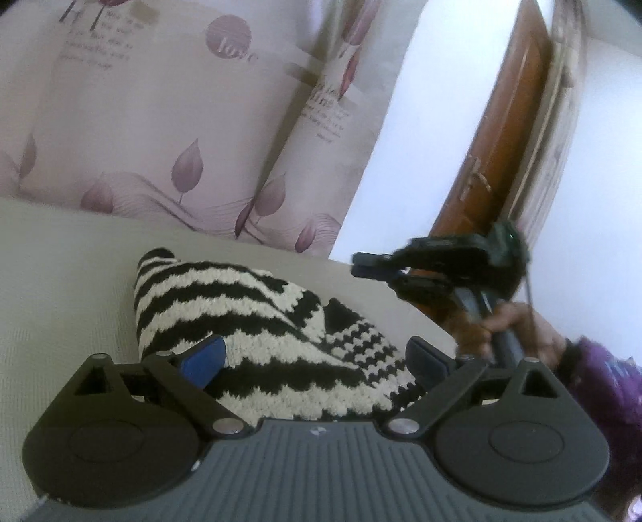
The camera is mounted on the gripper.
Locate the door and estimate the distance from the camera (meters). column 509, row 120, 0.934 m
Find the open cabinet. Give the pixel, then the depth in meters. This photo doesn't show any open cabinet.
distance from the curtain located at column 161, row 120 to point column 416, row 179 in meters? 0.668 m
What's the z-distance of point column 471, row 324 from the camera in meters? 0.268 m
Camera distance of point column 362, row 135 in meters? 0.589 m
